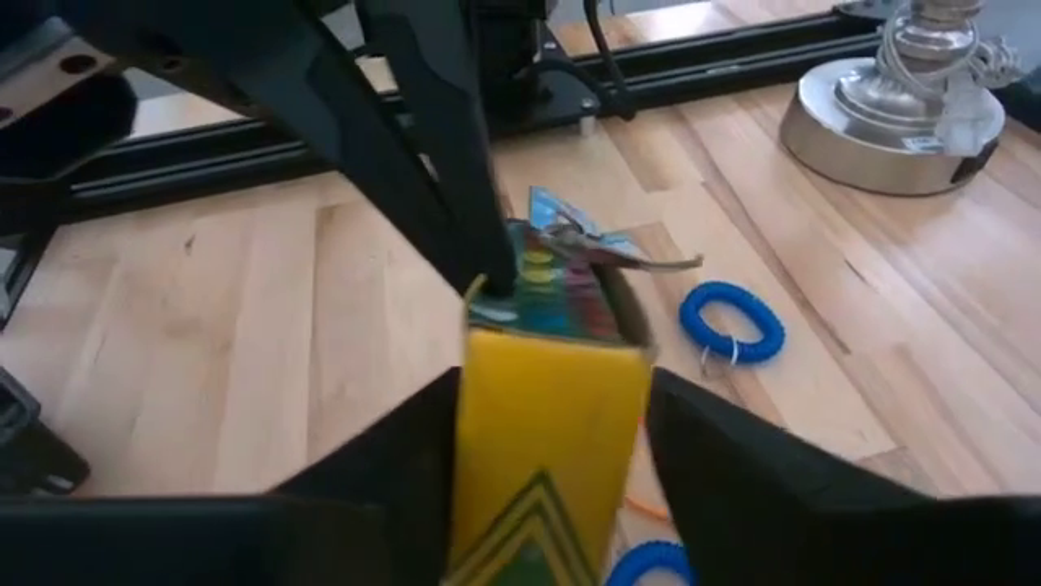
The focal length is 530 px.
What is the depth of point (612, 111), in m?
0.43
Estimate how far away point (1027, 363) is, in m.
0.26
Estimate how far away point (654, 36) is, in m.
0.51
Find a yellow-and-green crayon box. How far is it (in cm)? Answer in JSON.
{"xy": [555, 389], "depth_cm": 7.9}
